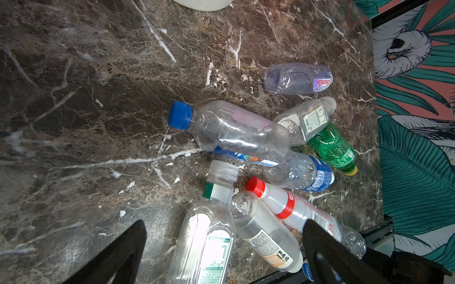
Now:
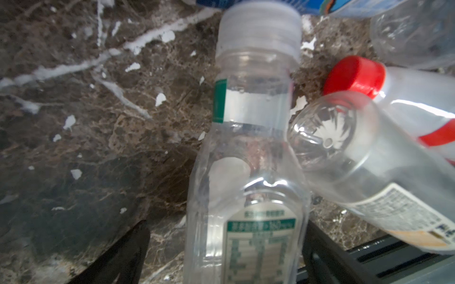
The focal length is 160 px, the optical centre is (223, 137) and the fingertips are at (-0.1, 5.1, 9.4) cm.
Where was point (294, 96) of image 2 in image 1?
[234, 188]
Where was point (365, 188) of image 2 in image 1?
[253, 232]
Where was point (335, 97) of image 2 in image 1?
[248, 193]
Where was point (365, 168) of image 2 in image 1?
[253, 223]
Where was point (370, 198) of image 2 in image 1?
[255, 236]
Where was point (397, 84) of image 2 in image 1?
[269, 191]
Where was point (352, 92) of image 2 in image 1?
[253, 192]
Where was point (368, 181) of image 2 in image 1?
[254, 228]
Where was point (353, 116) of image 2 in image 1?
[252, 202]
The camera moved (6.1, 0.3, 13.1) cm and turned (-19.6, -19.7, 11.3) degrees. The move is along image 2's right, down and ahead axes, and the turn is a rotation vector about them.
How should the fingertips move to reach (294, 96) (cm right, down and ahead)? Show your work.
Match in image 1: (234, 188)
Lens distortion: small, but non-square pixels can throw off triangulation
Depth by eye ≈ 12.0 cm
Right of the camera ≈ 5.4 cm
Down from the camera ≈ -2.8 cm
From the fingertips = (right, down, depth) - fingertips = (5.4, -2.8, 12.0) - (-0.1, 5.1, 9.4) = (5.5, -7.9, 2.6) cm
Would the fingertips close on that exact spot? no
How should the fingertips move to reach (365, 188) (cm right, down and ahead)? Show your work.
Match in image 1: (253, 232)
Lens distortion: small
With the camera's turn undone = (253, 232) rotated by (19.6, 19.7, -11.3) degrees = (322, 163)
Parallax in x = 322 - 365 = -43 px
Pixels from centre = 322 - 223 = 99 px
Depth = (focal length × move right - pixels from centre × move ahead) / parallax = (160 × 6.1 - 99 × 13.1) / (-43) = (976 - 1296.9) / (-43) = -320.9 / (-43) = 7.5 cm
Right of the camera = (x - centre x) × depth / focal length = (365 - 223) × 7.5 / 160 = 6.7 cm
Down from the camera = (y - centre y) × depth / focal length = (188 - 137) × 7.5 / 160 = 2.4 cm
From the fingertips = (right, down, depth) - fingertips = (6.7, 2.4, 7.5) - (-0.1, 5.1, 9.4) = (6.8, -2.7, -1.9) cm
Would the fingertips close on that exact spot? no
